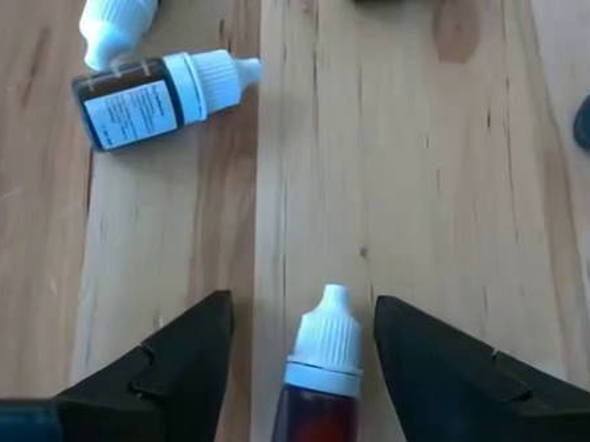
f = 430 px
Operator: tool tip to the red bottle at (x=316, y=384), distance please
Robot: 17mm
